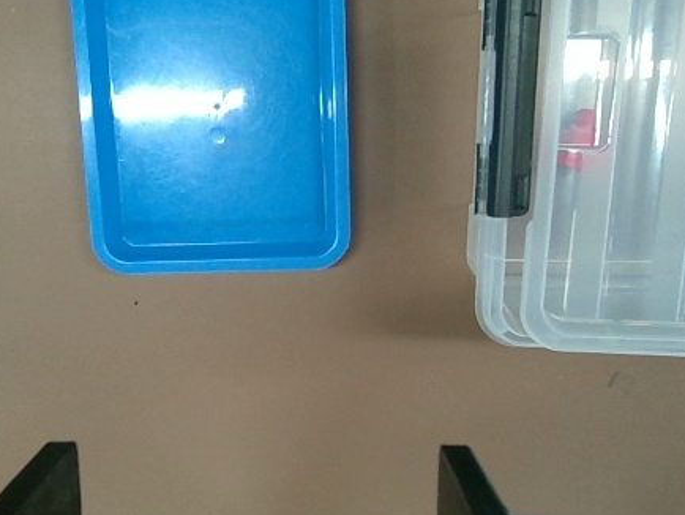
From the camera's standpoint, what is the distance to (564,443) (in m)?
0.691

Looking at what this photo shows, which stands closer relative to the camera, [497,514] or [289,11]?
[497,514]

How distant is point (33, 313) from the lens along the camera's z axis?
2.121 ft

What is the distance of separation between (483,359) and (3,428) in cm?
54.4

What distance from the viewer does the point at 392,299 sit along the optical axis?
0.655 m

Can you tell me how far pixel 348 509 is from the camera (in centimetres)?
69.9

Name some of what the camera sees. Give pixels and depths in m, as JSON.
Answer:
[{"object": "tray", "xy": [215, 92], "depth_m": 0.610}, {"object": "clip", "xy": [515, 92], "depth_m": 0.452}]

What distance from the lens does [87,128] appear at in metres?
0.589

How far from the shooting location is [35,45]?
1.956 feet

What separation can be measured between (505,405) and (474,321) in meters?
0.102

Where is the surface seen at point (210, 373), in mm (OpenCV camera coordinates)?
(-145, 127, 665)

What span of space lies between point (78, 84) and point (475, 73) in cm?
39.4

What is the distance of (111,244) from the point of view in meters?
0.614

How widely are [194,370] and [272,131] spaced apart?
27.1 centimetres

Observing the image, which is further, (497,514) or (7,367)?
(7,367)

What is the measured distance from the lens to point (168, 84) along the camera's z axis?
1.992 ft

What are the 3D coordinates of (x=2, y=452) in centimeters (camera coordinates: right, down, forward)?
(-39.1, 22.5, 67.5)

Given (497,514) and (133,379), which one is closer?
(497,514)
